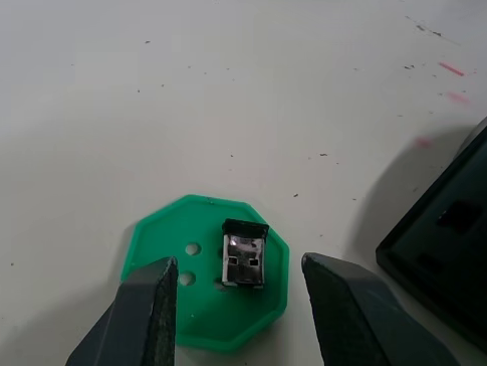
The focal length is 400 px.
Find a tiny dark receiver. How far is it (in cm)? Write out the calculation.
Location: (244, 254)
Endpoints: (222, 252), (264, 255)
Apparent size = sqrt((264 - 222)**2 + (255 - 252)**2) = 42 px
Real size ~ 1.2 cm
Depth = focal length * real size / apparent size = 400 * 1.2 / 42 = 11.4 cm
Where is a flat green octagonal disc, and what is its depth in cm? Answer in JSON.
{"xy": [210, 281], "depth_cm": 11.3}
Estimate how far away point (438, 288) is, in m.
0.103
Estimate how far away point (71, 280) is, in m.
0.113
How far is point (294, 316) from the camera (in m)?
0.110
